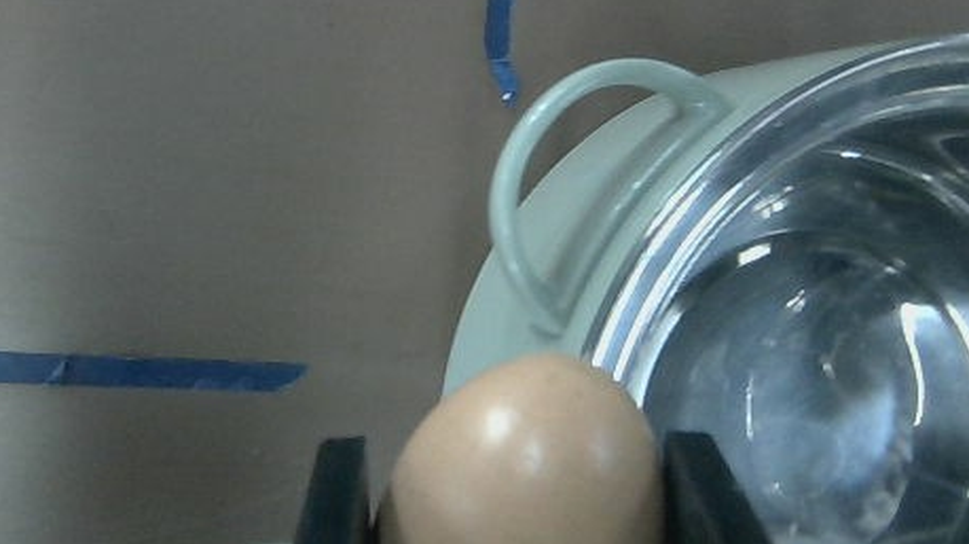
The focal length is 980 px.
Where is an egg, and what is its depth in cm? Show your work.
Position in the image: (519, 521)
Edge pixels: (381, 501), (661, 501)
Span in the image = 661 - 381 = 280 px
Physical span: about 4.3 cm
Depth = focal length * physical span / span in the image = 980 * 4.3 / 280 = 15.1 cm
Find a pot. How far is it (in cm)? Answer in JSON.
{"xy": [834, 259], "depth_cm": 32.0}
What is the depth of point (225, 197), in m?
0.333
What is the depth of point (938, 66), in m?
0.245
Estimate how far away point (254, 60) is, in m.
0.339
